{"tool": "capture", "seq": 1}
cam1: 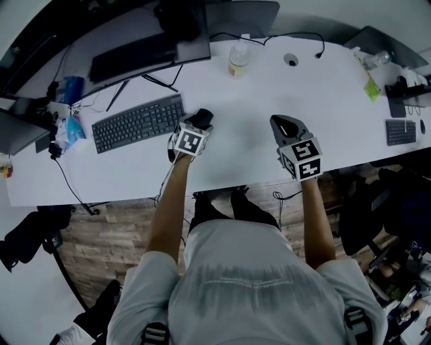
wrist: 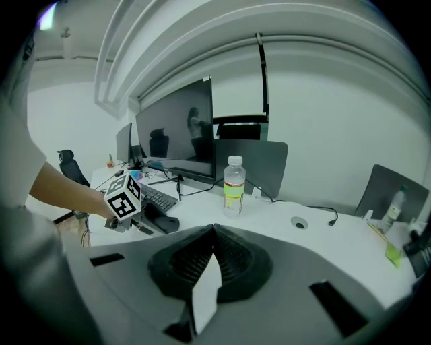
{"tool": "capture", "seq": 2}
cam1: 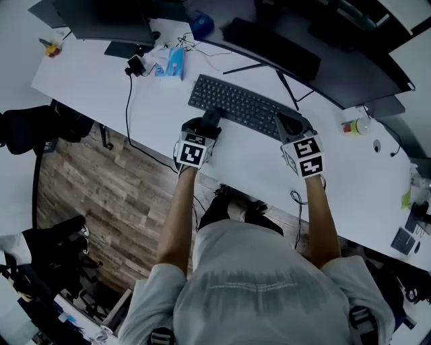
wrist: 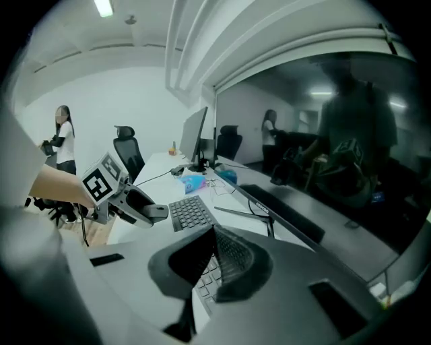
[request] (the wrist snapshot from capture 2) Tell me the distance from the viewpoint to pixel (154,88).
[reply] It's about 139.5 cm away.
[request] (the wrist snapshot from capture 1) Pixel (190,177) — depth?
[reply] 64.1 cm.
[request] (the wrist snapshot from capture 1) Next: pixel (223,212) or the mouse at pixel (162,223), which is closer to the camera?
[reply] Closer: the mouse at pixel (162,223)
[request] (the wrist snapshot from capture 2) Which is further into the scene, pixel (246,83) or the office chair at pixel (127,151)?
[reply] Looks like the office chair at pixel (127,151).
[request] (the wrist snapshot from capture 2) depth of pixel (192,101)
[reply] That's 158.6 cm.
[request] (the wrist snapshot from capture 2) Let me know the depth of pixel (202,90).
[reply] Estimated at 116.5 cm.
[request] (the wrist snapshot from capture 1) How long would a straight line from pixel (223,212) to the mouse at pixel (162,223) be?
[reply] 21.6 cm
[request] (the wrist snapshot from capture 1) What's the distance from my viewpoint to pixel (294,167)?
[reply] Close to 53.9 cm.
